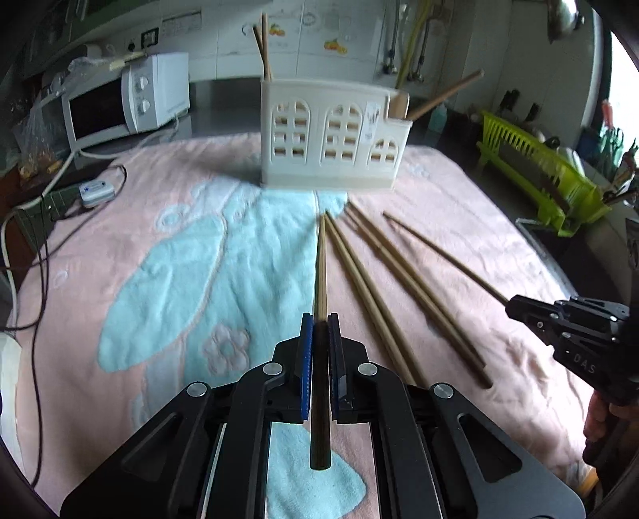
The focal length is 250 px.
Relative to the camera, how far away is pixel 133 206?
0.846 ft

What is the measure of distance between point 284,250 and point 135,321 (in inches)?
6.02

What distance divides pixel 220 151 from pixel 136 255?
273mm

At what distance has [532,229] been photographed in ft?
1.290

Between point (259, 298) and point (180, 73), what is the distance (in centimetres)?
90.1

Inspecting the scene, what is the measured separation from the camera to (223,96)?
0.789 metres

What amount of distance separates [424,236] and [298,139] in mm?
187

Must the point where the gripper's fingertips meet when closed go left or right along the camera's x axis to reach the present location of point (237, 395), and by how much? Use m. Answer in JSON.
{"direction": "left", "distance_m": 0.023}

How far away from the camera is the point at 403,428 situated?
4.7 centimetres

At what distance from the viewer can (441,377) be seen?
0.515 ft

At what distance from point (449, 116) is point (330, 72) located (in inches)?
20.99

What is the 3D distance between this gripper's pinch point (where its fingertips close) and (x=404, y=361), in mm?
84

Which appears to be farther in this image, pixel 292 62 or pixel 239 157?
pixel 292 62

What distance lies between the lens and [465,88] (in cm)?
73.8

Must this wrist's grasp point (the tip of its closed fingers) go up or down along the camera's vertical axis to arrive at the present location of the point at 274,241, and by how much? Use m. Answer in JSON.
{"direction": "up", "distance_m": 0.051}

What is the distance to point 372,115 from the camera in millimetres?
254

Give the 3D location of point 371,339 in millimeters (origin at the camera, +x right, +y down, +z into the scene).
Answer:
(38, 62, 178)

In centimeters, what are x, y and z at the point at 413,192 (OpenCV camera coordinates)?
(14.1, -10.1, 35.3)

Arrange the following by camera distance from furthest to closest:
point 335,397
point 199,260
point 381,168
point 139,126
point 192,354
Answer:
point 139,126, point 381,168, point 199,260, point 192,354, point 335,397

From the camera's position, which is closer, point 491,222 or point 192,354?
point 192,354

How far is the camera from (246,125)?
0.565 metres

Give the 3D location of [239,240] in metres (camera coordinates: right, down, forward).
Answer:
(-0.082, -0.017, 0.235)

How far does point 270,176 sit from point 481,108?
3.643ft

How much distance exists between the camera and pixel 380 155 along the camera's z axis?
0.299 m

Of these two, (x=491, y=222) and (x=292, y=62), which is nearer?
(x=491, y=222)

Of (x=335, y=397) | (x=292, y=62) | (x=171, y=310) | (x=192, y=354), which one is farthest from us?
(x=292, y=62)

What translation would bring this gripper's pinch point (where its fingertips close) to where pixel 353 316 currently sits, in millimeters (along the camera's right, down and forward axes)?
(25, 12, 61)
